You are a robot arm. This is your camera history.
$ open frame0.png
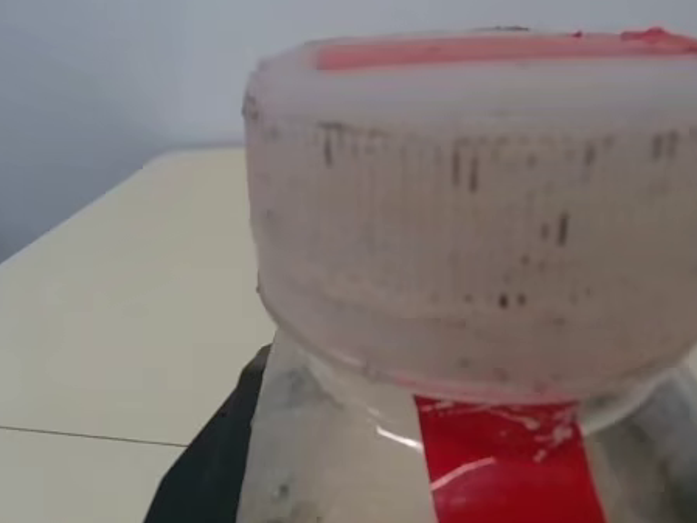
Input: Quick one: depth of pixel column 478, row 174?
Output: About 81 mm
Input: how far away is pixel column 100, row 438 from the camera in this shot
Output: About 275 mm
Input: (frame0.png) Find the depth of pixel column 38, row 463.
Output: About 268 mm
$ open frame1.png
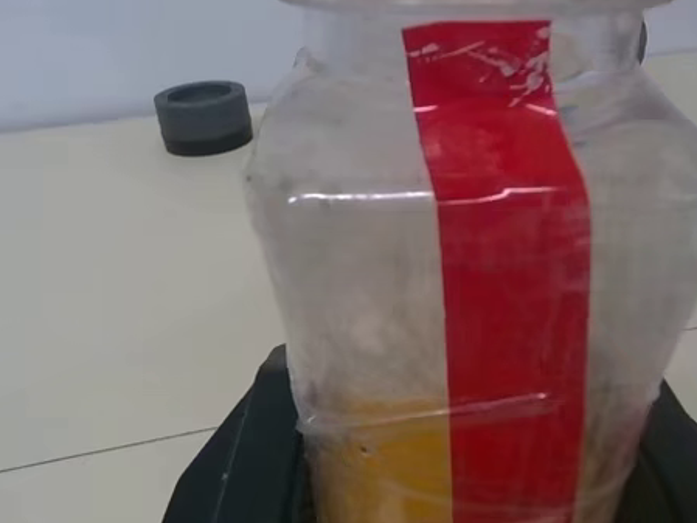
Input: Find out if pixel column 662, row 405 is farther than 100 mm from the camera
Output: No
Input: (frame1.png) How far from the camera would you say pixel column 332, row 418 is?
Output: About 63 mm
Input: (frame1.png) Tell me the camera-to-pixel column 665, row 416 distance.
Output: About 66 mm
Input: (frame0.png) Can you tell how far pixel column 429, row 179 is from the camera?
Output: About 80 mm
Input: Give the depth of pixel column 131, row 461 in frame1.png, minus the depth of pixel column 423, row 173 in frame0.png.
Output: 116 mm
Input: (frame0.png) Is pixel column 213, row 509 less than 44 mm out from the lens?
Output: No
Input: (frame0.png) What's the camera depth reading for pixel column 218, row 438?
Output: About 70 mm
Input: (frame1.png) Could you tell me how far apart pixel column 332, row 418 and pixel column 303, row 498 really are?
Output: About 9 mm
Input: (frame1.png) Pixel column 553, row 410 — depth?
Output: About 57 mm
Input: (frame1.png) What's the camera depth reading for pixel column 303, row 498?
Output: About 63 mm
